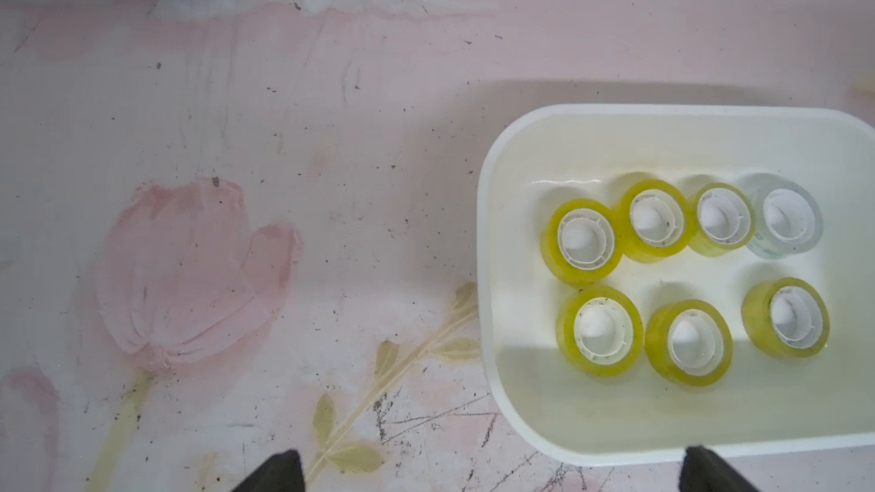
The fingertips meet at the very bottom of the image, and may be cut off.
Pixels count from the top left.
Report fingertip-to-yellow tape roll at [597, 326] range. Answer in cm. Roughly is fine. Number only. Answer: 17
